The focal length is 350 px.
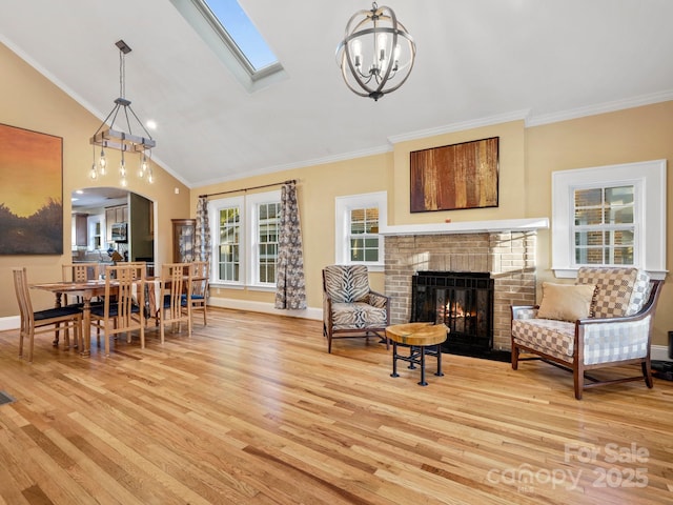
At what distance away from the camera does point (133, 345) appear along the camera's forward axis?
4.37 meters

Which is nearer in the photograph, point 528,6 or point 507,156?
point 528,6

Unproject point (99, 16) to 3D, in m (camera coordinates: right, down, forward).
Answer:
(-3.03, -3.02, 4.42)

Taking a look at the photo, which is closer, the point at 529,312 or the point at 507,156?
the point at 529,312

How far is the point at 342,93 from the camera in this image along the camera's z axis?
14.8 feet

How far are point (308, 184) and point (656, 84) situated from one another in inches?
181

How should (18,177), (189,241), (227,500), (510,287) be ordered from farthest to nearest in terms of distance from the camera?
(189,241), (18,177), (510,287), (227,500)

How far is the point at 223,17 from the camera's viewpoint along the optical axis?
4473mm

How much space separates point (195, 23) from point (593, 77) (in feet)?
15.2

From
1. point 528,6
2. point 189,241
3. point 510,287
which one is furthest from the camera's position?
point 189,241

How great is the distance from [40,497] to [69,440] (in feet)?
1.77

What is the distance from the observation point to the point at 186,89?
518 centimetres

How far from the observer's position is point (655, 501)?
1630 mm

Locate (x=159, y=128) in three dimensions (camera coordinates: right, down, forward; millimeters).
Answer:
(-3187, -2222, 6215)

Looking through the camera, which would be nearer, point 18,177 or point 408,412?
point 408,412

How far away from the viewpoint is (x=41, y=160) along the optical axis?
551 cm

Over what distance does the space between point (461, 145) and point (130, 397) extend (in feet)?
14.6

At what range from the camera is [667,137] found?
3568 millimetres

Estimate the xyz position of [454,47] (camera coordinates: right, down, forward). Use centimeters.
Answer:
(125, -216, 365)

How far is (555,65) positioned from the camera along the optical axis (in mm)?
3549

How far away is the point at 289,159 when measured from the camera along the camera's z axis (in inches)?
242

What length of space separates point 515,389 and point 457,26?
347cm

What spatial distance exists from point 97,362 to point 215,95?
12.7 feet
